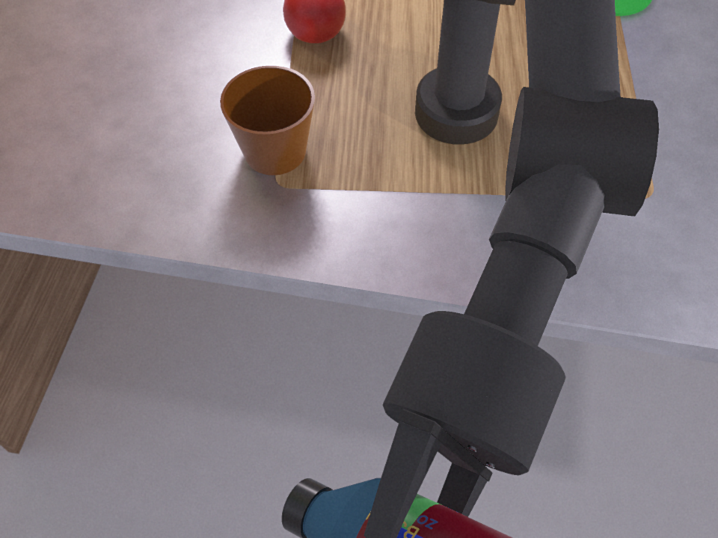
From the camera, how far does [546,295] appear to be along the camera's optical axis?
416mm

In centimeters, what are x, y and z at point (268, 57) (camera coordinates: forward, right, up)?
(88.5, -10.1, 23.8)

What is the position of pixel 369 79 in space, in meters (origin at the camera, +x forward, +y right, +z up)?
(0.864, 0.011, 0.208)

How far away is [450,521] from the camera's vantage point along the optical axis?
37.3cm

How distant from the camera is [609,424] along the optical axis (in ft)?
4.677

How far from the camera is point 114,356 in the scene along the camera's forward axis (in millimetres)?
1506

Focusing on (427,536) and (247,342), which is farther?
(247,342)

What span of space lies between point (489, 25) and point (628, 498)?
954mm

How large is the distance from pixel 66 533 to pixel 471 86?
1033 mm

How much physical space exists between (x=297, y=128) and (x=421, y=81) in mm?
161

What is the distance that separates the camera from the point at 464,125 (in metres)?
0.785

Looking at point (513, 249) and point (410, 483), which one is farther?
point (513, 249)

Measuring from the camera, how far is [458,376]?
0.381 m

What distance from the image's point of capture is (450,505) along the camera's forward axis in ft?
1.411

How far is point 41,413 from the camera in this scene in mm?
1444

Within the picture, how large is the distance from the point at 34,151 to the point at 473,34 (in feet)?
1.501

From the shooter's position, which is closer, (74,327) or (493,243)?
(493,243)
